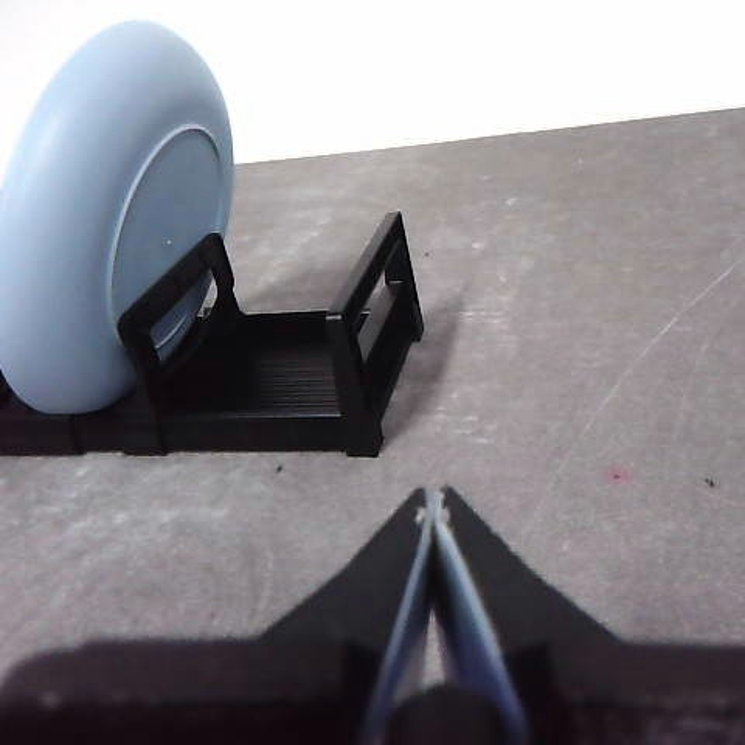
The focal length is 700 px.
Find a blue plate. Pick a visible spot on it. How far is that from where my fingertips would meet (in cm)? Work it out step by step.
Where the fingertips would meet: pixel (433, 505), depth ≈ 13.4 cm
Blue plate: pixel (120, 169), depth ≈ 29.1 cm
Forward = object depth - fingertip depth = 29.1 - 13.4 = 15.7 cm
Right of the fingertips ≈ -13.0 cm
Down from the fingertips ≈ -10.9 cm
Straight-line distance = √(forward² + right² + down²) = √(15.7² + (-13.0)² + (-10.9)²) = 23.1 cm
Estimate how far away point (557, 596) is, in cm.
9.0
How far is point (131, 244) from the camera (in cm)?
31.7
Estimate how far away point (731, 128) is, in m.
0.644
